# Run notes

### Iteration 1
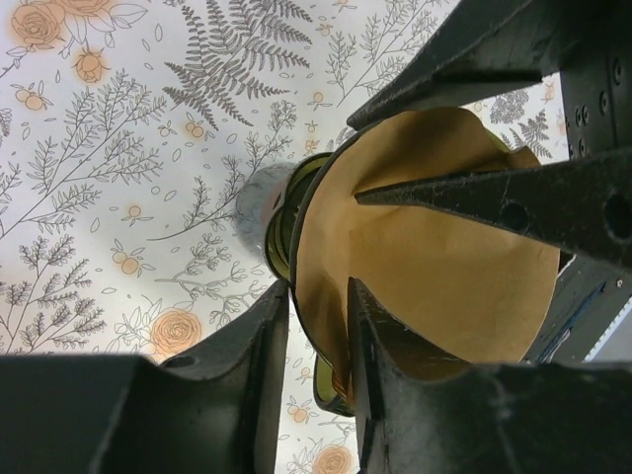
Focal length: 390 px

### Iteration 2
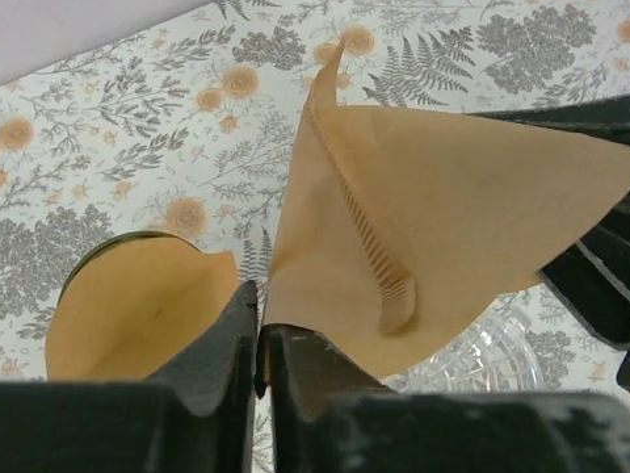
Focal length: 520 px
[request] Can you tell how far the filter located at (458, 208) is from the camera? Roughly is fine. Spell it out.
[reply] one hundred twenty-three millimetres
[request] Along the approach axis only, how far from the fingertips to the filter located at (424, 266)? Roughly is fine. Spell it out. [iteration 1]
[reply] fifteen millimetres
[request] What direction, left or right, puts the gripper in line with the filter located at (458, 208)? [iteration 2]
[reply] right
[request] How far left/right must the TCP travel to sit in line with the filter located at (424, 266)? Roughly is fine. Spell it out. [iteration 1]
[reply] forty-six millimetres to the right
